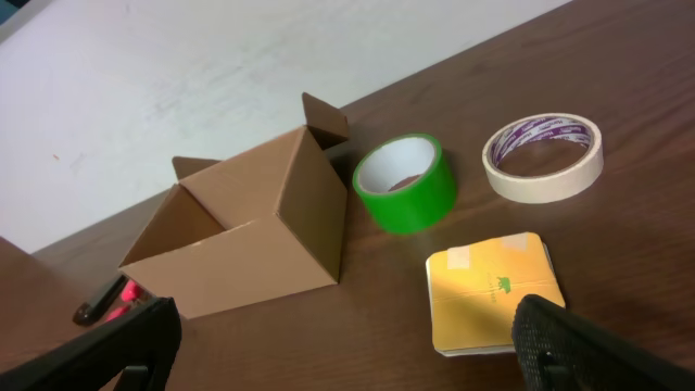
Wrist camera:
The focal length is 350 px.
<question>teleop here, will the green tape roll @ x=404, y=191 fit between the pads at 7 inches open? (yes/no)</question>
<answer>yes</answer>
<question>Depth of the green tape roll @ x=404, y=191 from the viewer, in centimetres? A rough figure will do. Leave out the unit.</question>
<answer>30</answer>
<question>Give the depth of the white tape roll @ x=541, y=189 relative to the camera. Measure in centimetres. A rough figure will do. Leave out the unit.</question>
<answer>27</answer>
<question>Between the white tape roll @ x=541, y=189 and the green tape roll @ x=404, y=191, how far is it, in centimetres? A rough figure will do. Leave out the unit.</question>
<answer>11</answer>
